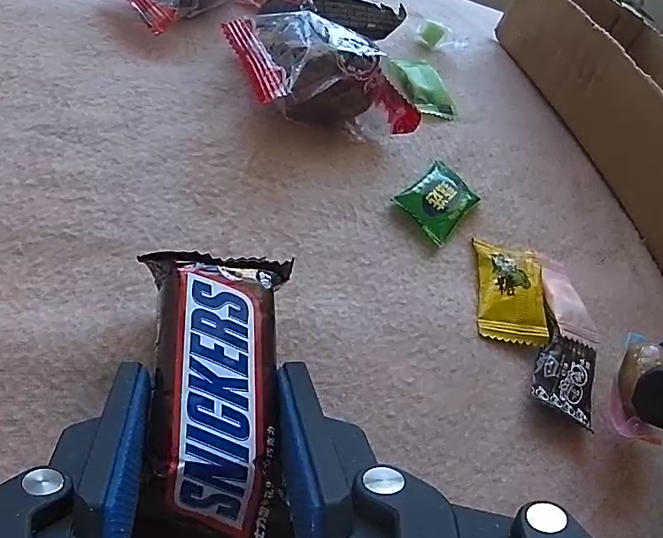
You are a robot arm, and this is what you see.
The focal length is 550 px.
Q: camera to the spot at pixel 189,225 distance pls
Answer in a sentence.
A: From the viewpoint of this photo, the spot at pixel 189,225 is 16.0 centimetres away.
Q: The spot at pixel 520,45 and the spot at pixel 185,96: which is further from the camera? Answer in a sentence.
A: Of the spot at pixel 520,45 and the spot at pixel 185,96, the more remote from the camera is the spot at pixel 520,45.
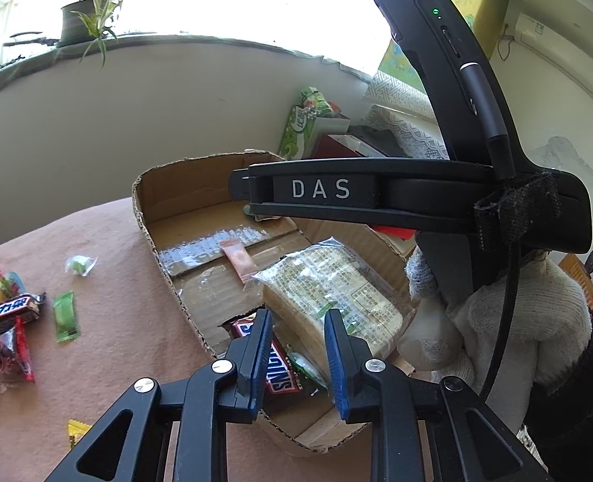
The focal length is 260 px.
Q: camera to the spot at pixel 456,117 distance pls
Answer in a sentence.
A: From the viewpoint of this photo, the spot at pixel 456,117 is 6.3 centimetres away.
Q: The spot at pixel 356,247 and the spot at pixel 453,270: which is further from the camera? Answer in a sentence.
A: Of the spot at pixel 356,247 and the spot at pixel 453,270, the more remote from the camera is the spot at pixel 356,247.
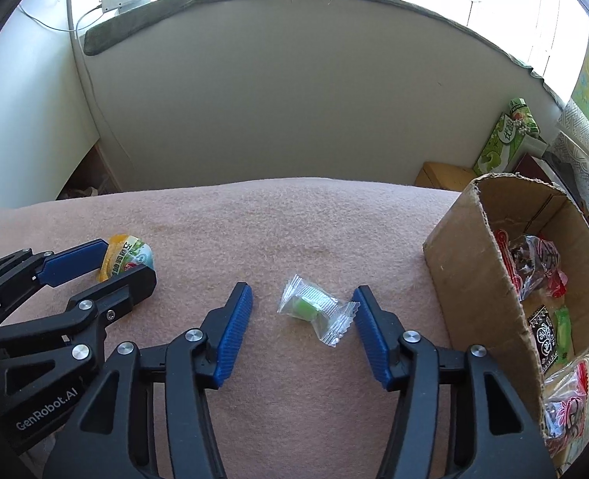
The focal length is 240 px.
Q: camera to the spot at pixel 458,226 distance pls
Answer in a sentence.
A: From the viewpoint of this photo, the spot at pixel 458,226 is 9.7 centimetres away.
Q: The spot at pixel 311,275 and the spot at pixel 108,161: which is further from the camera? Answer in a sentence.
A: Of the spot at pixel 311,275 and the spot at pixel 108,161, the more remote from the camera is the spot at pixel 108,161.
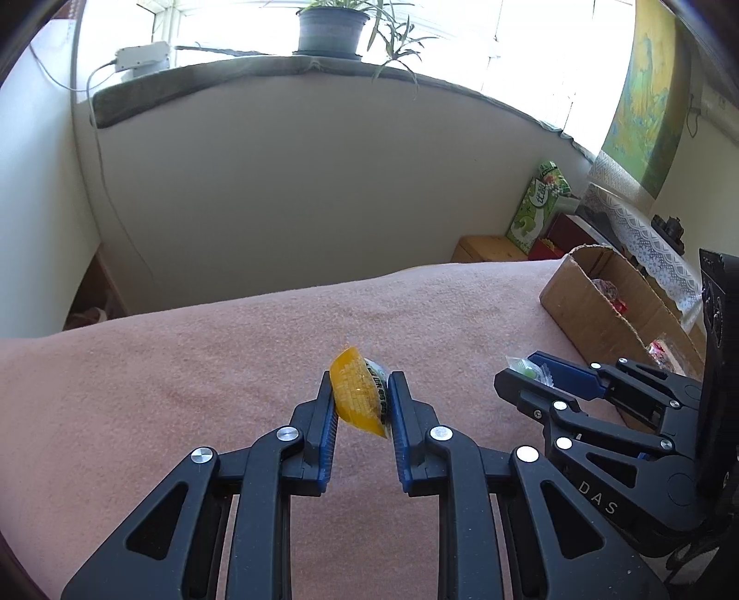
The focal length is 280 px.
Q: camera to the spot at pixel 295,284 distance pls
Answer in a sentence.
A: From the viewpoint of this photo, the spot at pixel 295,284 is 71.9 centimetres away.
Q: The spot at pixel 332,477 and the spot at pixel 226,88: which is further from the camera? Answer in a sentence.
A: Of the spot at pixel 332,477 and the spot at pixel 226,88, the more remote from the camera is the spot at pixel 226,88.
